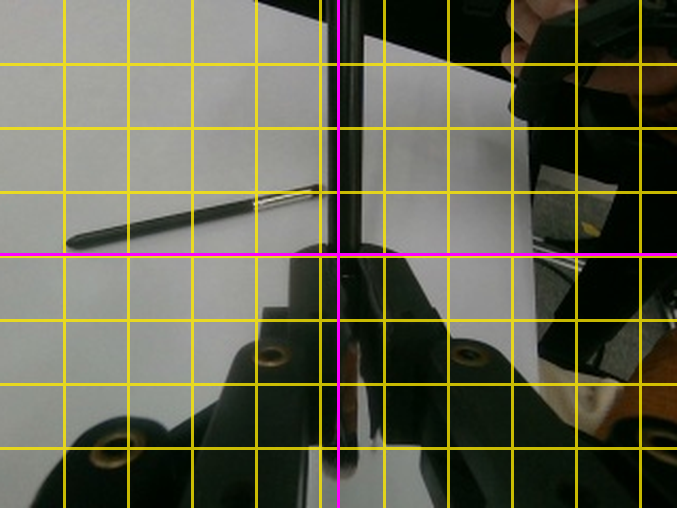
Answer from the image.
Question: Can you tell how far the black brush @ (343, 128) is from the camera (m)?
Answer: 0.083 meters

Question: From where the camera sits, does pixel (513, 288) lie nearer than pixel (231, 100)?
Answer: yes

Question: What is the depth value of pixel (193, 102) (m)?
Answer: 0.329 meters

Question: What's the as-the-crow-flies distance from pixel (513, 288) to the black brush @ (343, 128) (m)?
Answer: 0.235 meters

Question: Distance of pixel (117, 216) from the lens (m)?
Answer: 0.247 meters

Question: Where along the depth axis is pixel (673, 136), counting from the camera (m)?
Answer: 0.311 meters

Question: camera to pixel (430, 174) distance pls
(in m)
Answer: 0.342 meters

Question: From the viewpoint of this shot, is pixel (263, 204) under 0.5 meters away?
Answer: yes

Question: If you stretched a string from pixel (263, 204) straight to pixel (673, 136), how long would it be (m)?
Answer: 0.266 meters

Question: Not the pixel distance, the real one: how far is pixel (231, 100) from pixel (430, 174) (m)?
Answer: 0.159 meters

